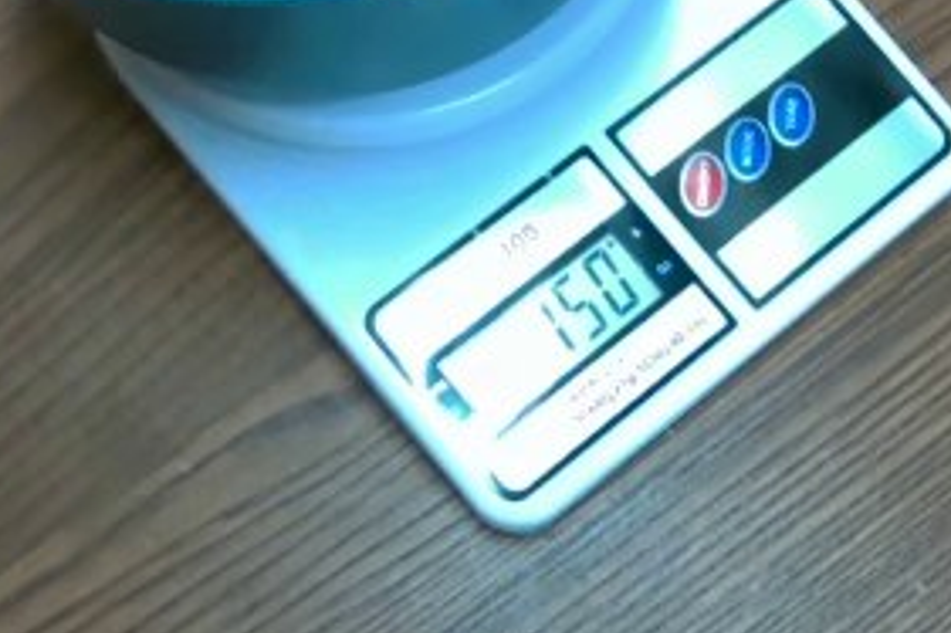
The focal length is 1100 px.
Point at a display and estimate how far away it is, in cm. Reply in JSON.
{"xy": [593, 296], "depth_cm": 25.5}
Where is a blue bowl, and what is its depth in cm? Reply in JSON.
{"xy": [336, 42], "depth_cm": 19.6}
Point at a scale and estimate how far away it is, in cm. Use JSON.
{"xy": [563, 221], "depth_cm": 25.7}
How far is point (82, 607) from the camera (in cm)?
25.5
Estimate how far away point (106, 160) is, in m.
0.283
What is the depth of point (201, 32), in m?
0.191
